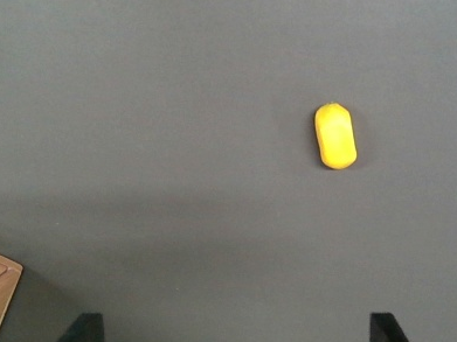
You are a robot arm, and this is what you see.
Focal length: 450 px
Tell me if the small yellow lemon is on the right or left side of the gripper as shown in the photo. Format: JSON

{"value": "right"}

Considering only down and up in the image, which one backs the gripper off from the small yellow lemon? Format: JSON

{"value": "down"}

